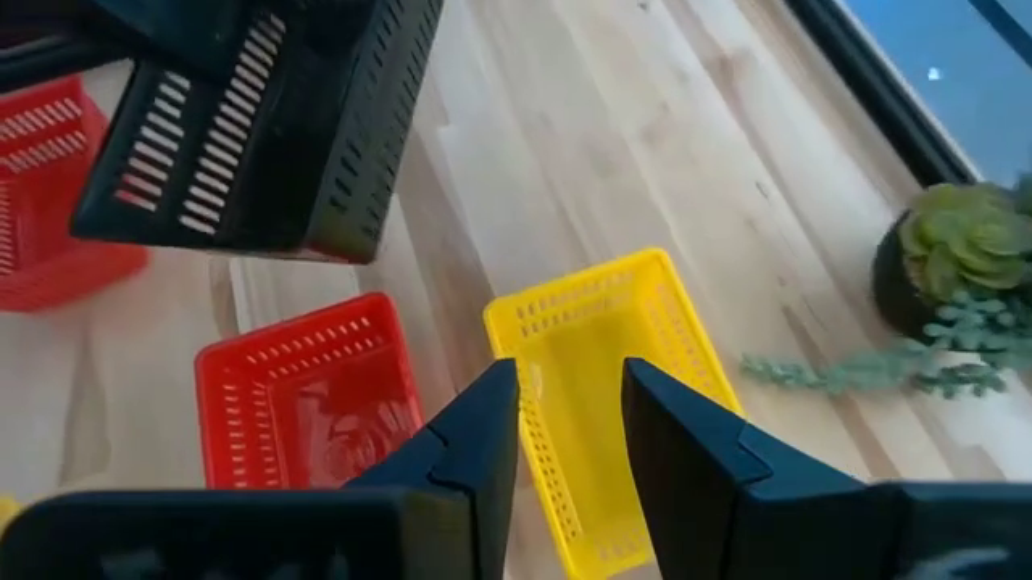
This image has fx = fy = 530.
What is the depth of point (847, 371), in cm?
33.0
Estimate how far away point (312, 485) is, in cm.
32.7
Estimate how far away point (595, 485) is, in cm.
32.1
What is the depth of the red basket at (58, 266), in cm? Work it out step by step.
Actual size ≈ 16.0 cm
Edge pixels: (17, 92), (78, 297)
Apparent size = sqrt((78 - 17)^2 + (297 - 92)^2) = 214 px
Distance = focal length * actual size / apparent size = 530 * 16.0 / 214 = 39.6 cm
